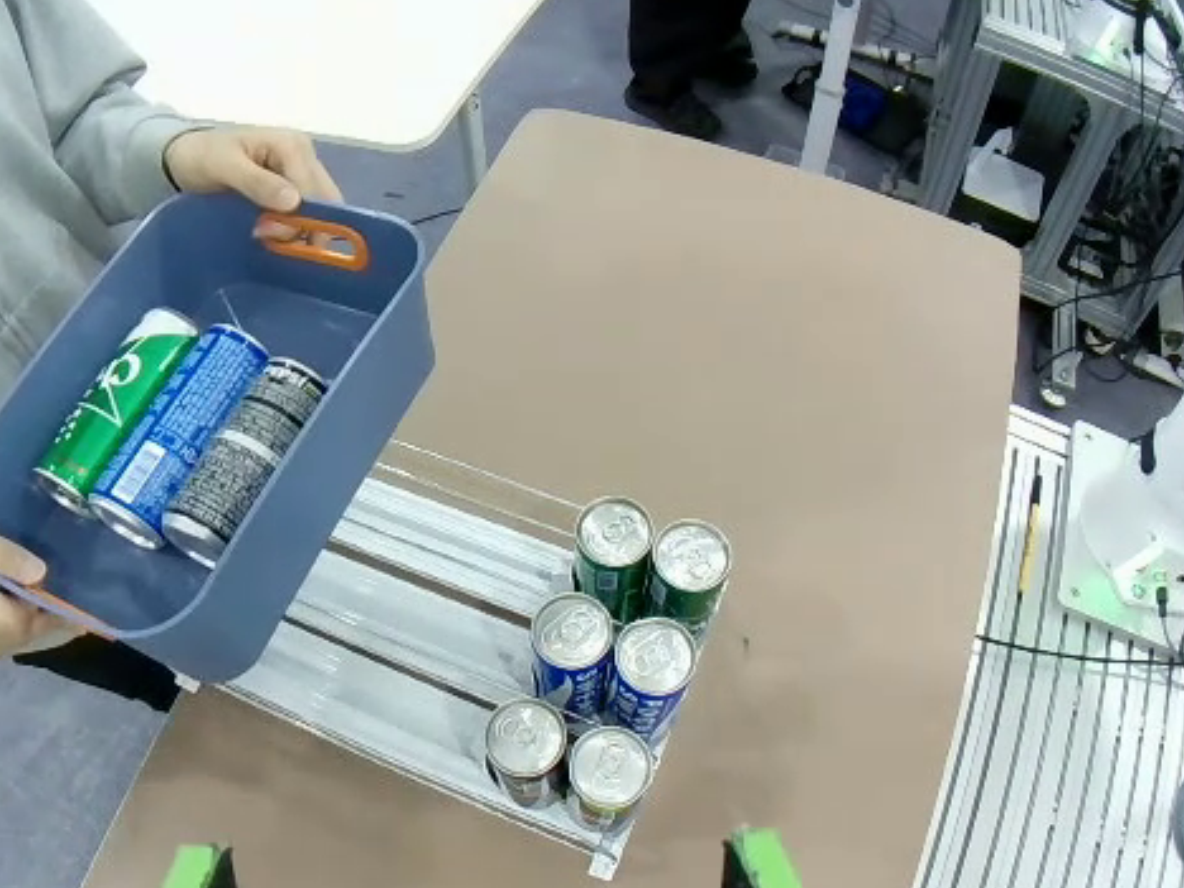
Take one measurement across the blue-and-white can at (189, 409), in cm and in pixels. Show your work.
True size ~ 13.8 cm
Edge pixels: (117, 533), (236, 330)
Apparent size = sqrt((236 - 117)**2 + (533 - 330)**2) = 235 px
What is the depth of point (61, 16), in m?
0.576
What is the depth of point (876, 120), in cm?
223.6
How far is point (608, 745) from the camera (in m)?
0.552
